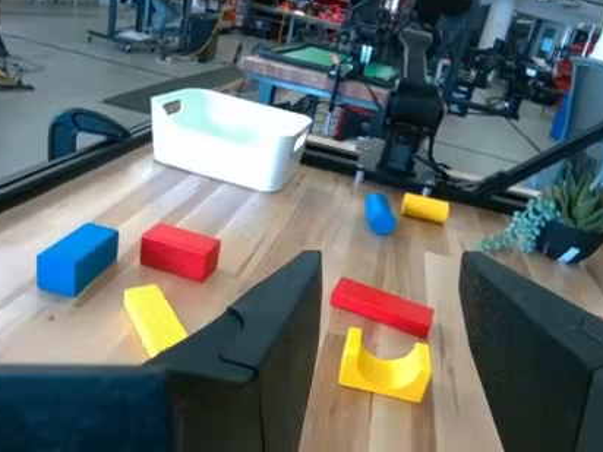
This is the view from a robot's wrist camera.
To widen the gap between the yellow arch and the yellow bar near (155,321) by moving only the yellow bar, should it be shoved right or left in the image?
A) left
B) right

A)

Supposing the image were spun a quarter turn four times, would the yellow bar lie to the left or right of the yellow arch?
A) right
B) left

B)

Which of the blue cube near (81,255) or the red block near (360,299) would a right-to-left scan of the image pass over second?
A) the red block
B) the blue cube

B)

